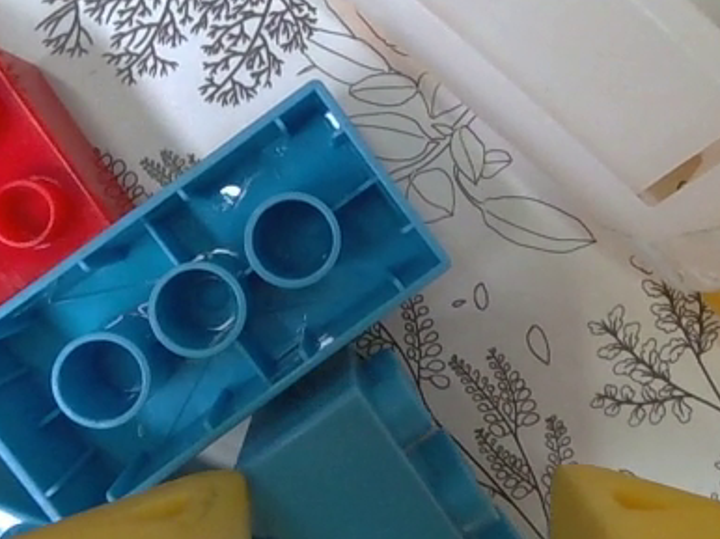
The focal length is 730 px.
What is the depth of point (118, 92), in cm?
11.8
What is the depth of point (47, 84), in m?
0.114
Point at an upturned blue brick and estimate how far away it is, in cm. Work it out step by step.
Location: (191, 310)
Edges: (1, 452), (384, 174)
Apparent span = √((384 − 1)² + (452 − 174)²) = 473 px
Physical span ≈ 6.3 cm
Depth = focal length × physical span / apparent span = 730 × 6.3 / 473 = 9.7 cm
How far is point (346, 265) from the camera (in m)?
0.101
